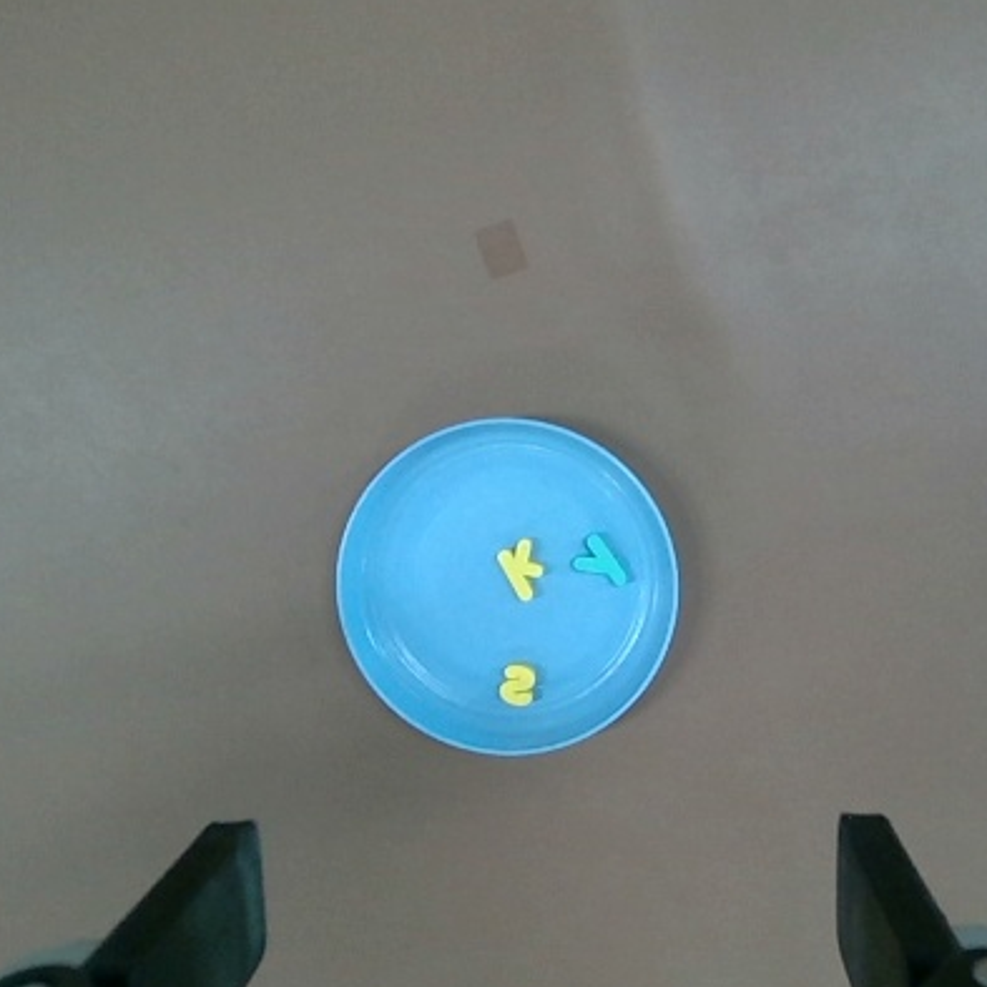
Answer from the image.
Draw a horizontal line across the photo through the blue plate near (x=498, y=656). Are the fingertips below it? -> Yes.
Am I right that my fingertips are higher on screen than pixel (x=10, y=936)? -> Yes.
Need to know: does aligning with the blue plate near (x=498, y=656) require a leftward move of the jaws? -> Yes
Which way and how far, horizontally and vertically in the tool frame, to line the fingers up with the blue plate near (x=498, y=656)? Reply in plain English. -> In the gripper frame, pointing the fingers straight at the blue plate near (x=498, y=656) calls for a shift of 6.1 centimeters to the left and 8.8 centimeters down.
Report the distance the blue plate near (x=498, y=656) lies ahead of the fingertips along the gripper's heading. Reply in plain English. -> In the pointing direction, the distance still to close between the jaws and the blue plate near (x=498, y=656) is 41.4 centimeters.
